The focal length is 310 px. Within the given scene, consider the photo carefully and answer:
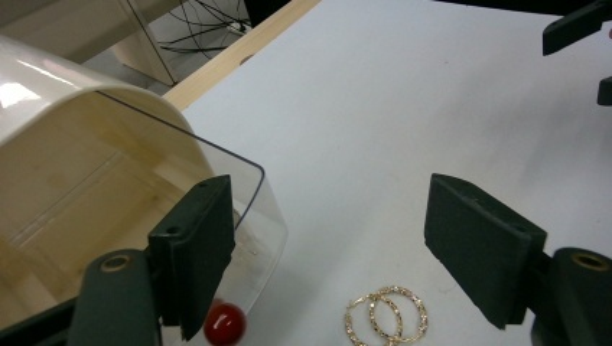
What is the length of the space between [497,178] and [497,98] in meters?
0.120

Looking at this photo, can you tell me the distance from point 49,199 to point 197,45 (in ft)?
5.979

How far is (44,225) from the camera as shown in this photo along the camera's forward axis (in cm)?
26.0

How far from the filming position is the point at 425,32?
47.8 cm

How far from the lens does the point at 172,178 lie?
0.748 ft

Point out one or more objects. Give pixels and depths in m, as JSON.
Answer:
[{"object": "red knob", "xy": [224, 323], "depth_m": 0.210}]

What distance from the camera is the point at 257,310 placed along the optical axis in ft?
0.863

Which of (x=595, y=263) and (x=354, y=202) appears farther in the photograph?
(x=354, y=202)

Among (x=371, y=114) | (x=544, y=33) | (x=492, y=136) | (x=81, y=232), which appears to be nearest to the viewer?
(x=544, y=33)

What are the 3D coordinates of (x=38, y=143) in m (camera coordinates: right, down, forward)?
(-0.211, -0.024, 0.245)

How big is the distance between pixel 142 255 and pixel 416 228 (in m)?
0.261

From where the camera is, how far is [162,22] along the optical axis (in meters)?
1.784

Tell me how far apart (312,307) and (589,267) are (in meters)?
0.224

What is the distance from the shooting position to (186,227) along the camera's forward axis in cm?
7.0

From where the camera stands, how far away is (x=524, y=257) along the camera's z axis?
66 millimetres

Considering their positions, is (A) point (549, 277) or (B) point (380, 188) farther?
(B) point (380, 188)

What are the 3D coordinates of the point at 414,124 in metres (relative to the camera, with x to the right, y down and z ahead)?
(0.128, -0.057, 0.368)

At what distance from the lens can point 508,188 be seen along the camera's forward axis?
298 millimetres
